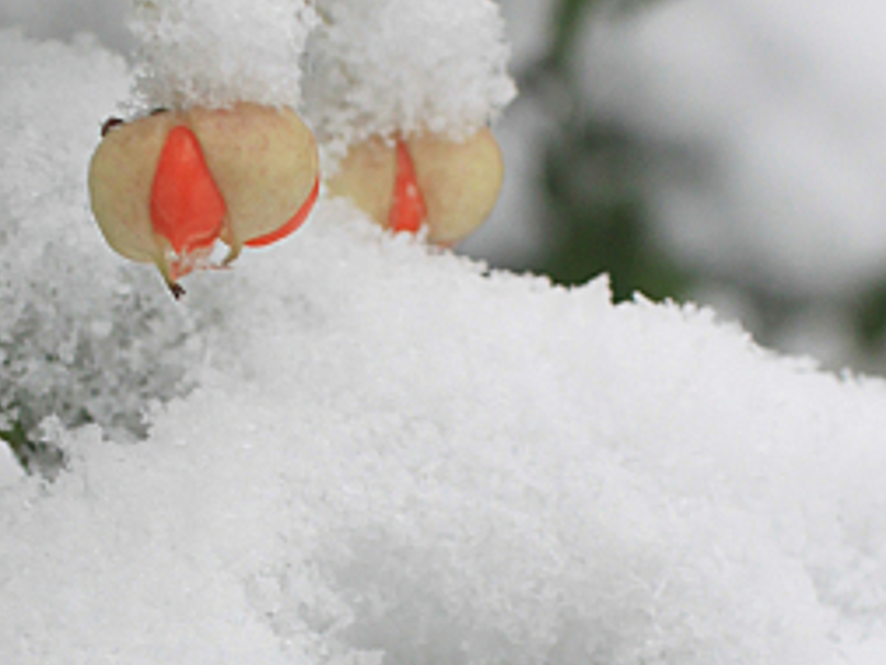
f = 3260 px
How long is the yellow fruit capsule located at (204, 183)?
about 1.0 cm
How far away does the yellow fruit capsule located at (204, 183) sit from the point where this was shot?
about 14.5 cm
